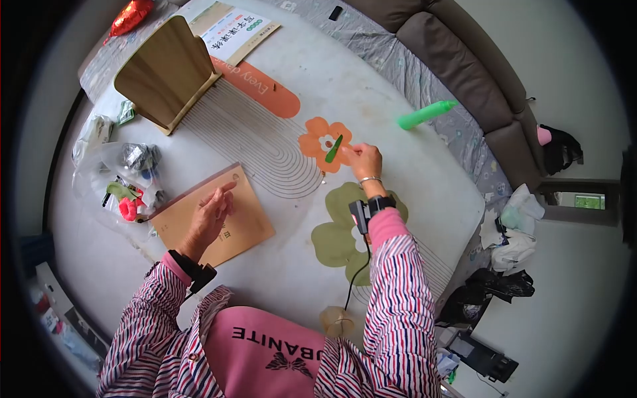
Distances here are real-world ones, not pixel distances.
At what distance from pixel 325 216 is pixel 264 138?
0.232 metres

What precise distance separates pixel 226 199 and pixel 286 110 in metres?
0.245

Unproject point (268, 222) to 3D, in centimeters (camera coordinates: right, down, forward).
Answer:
(-13.4, 5.4, 45.5)

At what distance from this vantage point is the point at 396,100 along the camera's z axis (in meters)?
0.529

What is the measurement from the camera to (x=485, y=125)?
105.9 cm

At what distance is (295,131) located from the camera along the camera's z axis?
0.456 m

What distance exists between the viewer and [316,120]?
46.5cm

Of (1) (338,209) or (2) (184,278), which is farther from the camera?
(1) (338,209)

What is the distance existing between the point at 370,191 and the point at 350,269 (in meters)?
0.236

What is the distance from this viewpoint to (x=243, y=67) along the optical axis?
410 millimetres

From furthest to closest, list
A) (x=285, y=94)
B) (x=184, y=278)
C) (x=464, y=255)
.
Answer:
(x=464, y=255) > (x=285, y=94) > (x=184, y=278)

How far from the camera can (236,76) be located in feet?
1.332

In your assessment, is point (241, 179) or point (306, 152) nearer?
point (241, 179)

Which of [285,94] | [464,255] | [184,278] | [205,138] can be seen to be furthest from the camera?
[464,255]

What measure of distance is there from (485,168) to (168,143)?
1.692m

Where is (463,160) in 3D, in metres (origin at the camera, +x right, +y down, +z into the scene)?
(0.832, -0.230, 1.025)

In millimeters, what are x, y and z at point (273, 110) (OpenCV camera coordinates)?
(-126, -210, 439)

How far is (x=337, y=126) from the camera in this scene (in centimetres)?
48.0

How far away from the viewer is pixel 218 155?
41.1 cm

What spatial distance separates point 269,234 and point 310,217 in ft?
0.344

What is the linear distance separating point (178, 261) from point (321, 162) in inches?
14.89

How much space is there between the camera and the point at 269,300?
456 millimetres

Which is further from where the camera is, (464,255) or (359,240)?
(464,255)
